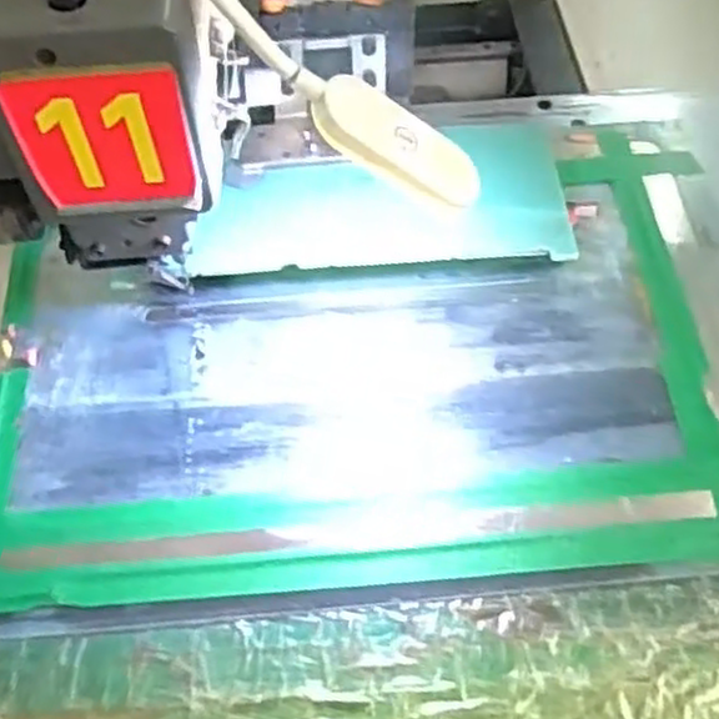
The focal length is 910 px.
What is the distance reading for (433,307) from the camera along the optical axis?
1.730ft

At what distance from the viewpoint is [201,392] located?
505 millimetres

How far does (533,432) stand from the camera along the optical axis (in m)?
0.485

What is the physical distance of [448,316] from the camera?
0.524m

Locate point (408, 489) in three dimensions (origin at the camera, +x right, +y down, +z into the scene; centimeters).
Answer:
(2.5, 6.7, 47.2)

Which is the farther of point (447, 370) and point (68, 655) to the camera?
point (447, 370)

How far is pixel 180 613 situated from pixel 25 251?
247 millimetres

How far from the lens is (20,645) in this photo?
431 millimetres

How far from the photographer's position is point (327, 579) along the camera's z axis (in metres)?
0.452

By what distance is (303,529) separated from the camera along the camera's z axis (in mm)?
465

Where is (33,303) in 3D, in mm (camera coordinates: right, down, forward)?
(-193, -33, 535)

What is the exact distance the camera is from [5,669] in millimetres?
427

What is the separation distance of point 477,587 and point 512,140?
0.274m

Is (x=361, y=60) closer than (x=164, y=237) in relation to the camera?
No

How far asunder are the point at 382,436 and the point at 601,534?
0.394ft

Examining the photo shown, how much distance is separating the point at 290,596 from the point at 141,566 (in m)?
0.076

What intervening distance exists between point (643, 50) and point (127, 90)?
1.515 ft

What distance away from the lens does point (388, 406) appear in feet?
1.623

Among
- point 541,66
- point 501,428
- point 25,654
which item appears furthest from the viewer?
point 541,66

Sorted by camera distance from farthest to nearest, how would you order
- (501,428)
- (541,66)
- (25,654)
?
(541,66) → (501,428) → (25,654)

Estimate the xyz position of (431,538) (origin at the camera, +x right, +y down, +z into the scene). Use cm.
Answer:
(3.6, 8.8, 45.9)

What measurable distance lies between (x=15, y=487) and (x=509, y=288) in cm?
29.4

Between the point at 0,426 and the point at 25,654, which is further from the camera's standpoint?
the point at 0,426
